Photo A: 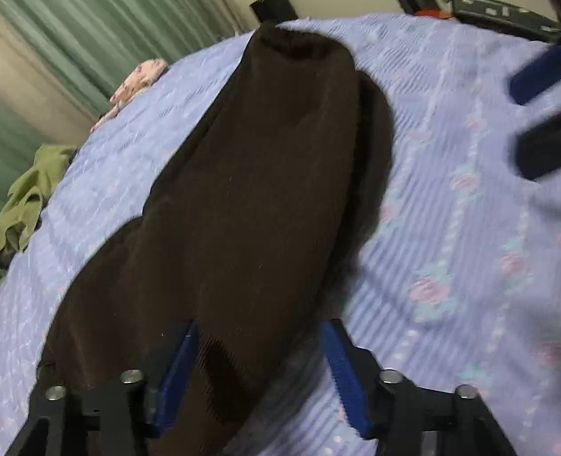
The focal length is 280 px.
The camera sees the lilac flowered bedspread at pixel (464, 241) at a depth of 14 centimetres.
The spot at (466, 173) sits 17 centimetres from the camera.
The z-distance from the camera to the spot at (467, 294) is 13 centimetres.
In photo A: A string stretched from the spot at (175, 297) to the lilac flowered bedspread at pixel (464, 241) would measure 18 centimetres.
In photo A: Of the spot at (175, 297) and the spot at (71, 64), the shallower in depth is the spot at (175, 297).
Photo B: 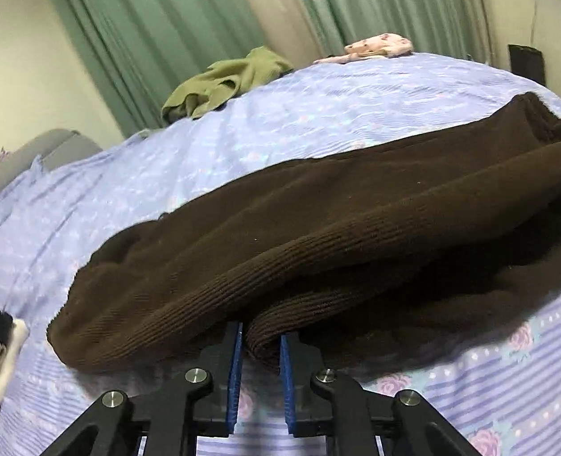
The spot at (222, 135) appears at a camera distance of 50 centimetres.
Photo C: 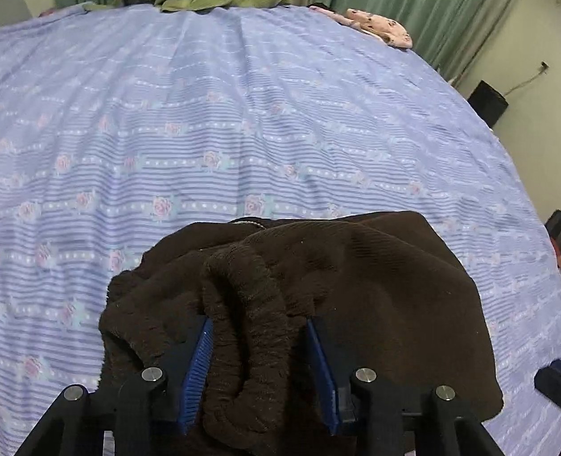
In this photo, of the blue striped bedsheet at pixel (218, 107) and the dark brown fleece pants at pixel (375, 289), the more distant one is the blue striped bedsheet.
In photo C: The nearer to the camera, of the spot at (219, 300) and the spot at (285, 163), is the spot at (219, 300).
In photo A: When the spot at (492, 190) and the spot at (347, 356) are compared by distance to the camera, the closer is the spot at (347, 356).
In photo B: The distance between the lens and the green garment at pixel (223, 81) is 93 centimetres.
